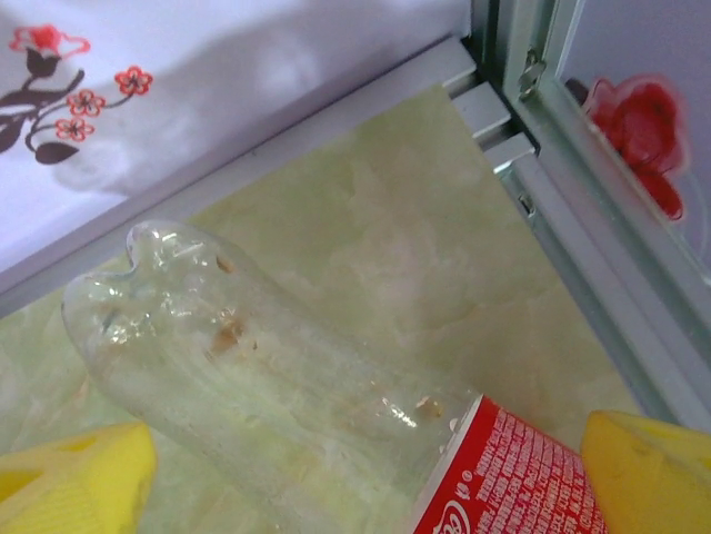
**Question:** What's the camera depth reading for the metal corner post @ (x=556, y=134), in millimetres? Use a full sentence.
**Answer:** Looking through the camera, the metal corner post @ (x=556, y=134) is about 192 millimeters away.

**Question:** Looking at this photo, what's the depth of the spot at (x=268, y=135), in millimetres? Use a full sentence.
**Answer:** Looking through the camera, the spot at (x=268, y=135) is about 204 millimeters away.

**Question:** Distance from the spot at (x=268, y=135) to the metal corner post @ (x=556, y=134), in millimetres? Use a full sentence.
**Answer:** The estimated distance from the spot at (x=268, y=135) to the metal corner post @ (x=556, y=134) is 131 millimeters.

**Question:** the depth at the spot at (x=550, y=277), in millimetres? Use a full sentence.
**Answer:** In this image, the depth of the spot at (x=550, y=277) is roughly 149 millimeters.

**Question:** I need to know which is nearer the camera, the spot at (x=609, y=458) or the spot at (x=462, y=314). Use a full sentence.
**Answer:** In the depth comparison of the spot at (x=609, y=458) and the spot at (x=462, y=314), the closer one is the spot at (x=609, y=458).

